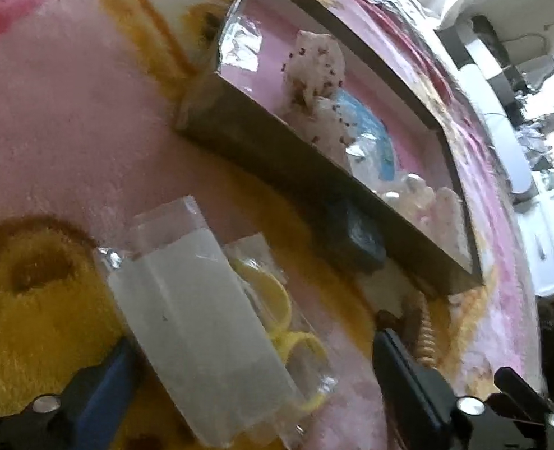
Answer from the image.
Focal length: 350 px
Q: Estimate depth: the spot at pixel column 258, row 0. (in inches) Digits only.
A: 11.1
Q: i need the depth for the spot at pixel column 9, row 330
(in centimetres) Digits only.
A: 8.1
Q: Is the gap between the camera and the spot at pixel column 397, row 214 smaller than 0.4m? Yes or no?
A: yes
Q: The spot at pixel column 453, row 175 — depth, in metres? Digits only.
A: 0.370
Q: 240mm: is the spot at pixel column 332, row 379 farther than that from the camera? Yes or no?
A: no
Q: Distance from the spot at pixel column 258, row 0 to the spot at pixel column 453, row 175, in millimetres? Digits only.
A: 287
